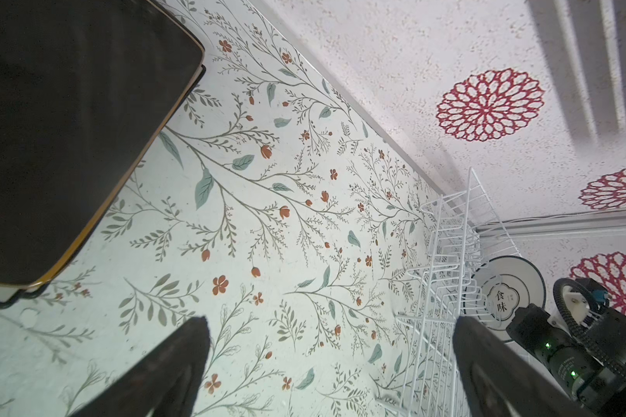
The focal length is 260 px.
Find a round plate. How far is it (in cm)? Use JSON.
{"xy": [520, 290], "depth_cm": 53.0}
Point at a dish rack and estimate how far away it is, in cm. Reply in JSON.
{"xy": [429, 400], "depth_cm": 45.6}
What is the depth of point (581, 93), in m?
0.422
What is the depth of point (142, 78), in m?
0.203
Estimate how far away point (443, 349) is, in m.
0.525
